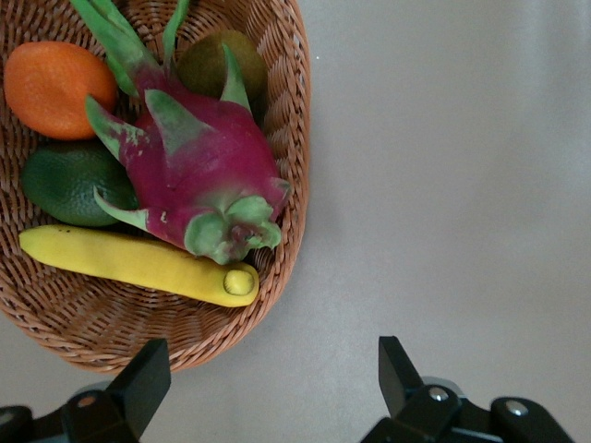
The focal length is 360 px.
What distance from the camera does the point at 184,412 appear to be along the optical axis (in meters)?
0.323

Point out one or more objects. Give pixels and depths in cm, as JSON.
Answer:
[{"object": "banana", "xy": [138, 263], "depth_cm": 26.3}]

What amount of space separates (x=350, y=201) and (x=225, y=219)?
150 mm

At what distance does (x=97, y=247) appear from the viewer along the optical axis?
0.263 m

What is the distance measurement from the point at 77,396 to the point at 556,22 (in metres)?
0.443

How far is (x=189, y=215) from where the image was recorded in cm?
20.1

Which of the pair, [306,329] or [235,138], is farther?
[306,329]

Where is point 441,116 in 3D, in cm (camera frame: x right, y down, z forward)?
(13.2, -9.7, 32.5)

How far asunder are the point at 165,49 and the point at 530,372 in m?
0.410

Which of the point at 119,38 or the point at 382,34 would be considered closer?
the point at 119,38

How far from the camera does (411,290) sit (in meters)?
0.325

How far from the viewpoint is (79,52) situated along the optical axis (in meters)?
0.246

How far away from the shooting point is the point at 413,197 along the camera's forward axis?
0.325 metres

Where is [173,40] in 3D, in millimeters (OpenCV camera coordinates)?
(-89, -130, 252)

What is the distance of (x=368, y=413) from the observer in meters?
0.325

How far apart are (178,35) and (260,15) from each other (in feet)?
0.257

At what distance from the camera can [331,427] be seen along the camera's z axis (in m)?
0.324

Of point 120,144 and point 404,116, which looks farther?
point 404,116
